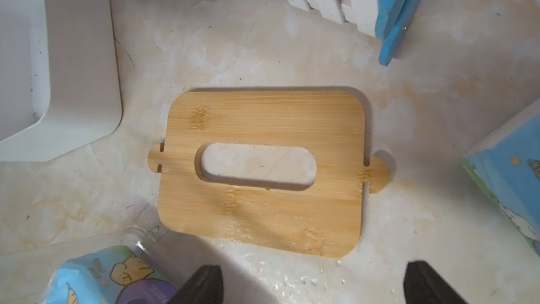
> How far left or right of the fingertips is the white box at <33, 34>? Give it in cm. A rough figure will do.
33 cm to the left
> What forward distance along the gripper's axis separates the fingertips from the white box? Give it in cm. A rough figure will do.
26 cm
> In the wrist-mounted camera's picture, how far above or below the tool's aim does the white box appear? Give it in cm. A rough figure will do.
4 cm up
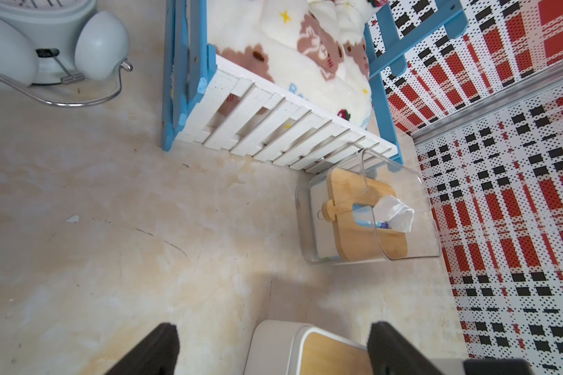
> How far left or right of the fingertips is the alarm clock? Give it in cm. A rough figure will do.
15 cm to the left
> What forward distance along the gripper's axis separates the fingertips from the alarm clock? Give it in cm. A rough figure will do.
11 cm
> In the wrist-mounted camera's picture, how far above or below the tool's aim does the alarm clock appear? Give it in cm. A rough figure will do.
11 cm up
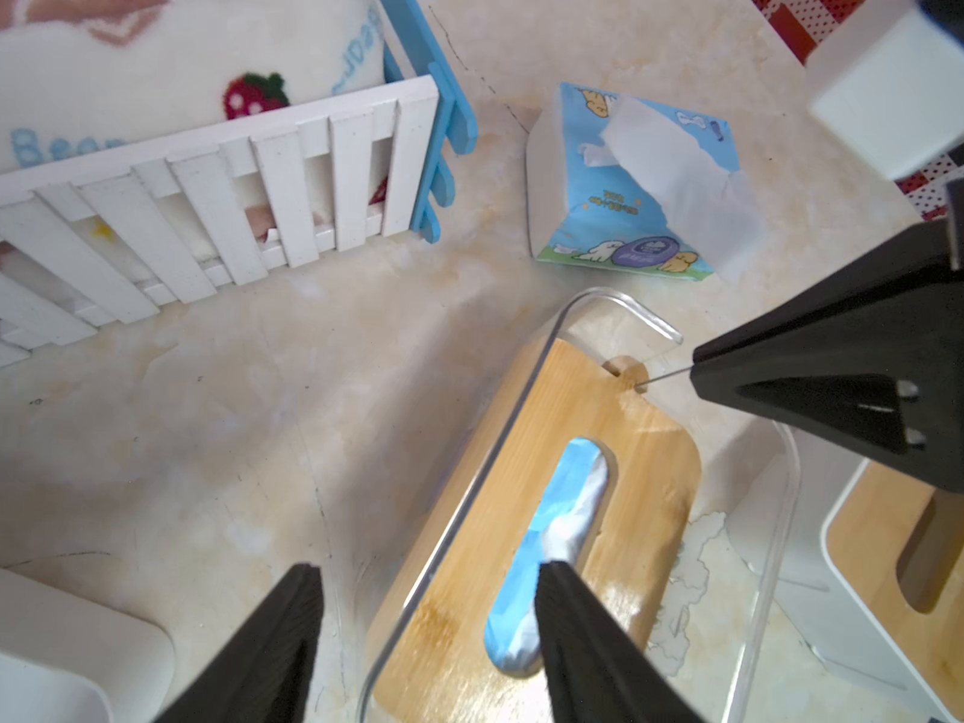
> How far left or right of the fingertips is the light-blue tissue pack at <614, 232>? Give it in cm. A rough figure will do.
12 cm to the right
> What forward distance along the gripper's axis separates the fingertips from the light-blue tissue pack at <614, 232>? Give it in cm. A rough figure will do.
20 cm
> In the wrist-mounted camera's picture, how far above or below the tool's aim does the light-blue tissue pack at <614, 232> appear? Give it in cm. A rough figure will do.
4 cm up
